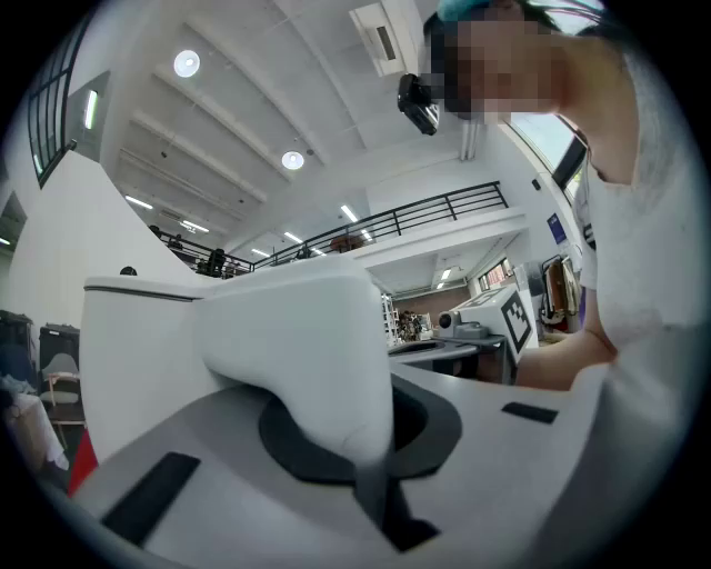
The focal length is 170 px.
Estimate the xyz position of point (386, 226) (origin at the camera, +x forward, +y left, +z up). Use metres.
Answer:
(3.848, -0.753, 1.309)

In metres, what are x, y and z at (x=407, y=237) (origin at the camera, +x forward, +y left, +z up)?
(3.426, -1.125, 0.934)

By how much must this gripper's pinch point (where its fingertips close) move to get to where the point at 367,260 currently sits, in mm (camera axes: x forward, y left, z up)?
(3673, -281, 518)

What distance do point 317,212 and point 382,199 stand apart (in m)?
2.008

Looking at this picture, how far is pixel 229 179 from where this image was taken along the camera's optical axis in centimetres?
372.2

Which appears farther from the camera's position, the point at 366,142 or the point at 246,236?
the point at 246,236

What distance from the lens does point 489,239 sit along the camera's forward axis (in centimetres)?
287.3

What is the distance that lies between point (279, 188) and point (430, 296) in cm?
682.2

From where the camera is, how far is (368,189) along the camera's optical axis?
4.145 meters

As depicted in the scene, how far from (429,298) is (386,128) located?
5994 mm

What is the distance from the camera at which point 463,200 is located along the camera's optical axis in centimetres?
322.7

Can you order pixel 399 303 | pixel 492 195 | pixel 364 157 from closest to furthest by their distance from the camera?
pixel 492 195
pixel 364 157
pixel 399 303

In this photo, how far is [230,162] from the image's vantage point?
11.275ft

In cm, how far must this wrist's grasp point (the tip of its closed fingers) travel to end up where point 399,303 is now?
701.9

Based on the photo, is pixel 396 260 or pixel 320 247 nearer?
pixel 396 260

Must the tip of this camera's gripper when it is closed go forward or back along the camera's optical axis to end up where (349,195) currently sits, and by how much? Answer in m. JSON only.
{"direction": "forward", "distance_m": 4.169}

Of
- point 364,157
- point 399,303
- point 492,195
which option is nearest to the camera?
point 492,195

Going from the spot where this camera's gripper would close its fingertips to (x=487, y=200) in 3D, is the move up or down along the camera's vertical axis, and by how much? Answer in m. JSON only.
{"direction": "up", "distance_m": 1.888}

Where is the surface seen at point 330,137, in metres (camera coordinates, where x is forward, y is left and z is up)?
(3.503, 0.615, 3.698)

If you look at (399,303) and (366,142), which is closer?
(366,142)

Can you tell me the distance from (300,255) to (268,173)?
106.07 inches

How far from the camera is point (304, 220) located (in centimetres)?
502.5

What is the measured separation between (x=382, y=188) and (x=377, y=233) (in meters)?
1.280

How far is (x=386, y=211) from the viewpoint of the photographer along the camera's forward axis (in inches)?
151.22

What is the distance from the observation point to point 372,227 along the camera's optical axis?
400.6cm

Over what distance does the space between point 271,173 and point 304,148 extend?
129.5cm

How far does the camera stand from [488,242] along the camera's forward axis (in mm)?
3232
